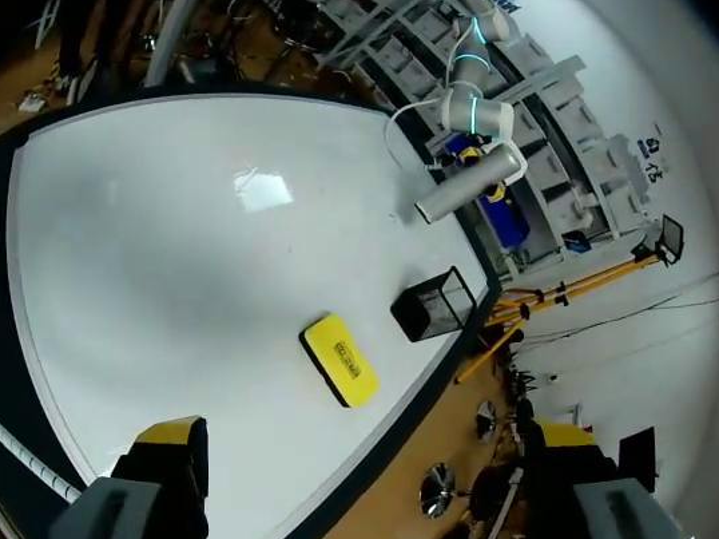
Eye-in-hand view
The probe at [461, 190] or the eraser at [337, 360]: which one is farther away from the camera?
the probe

The eraser at [337, 360] — real length? (in m)
around 0.114 metres

Can you measure the eraser at [337, 360] to the probe at [461, 190]? (in m)
around 0.311 metres

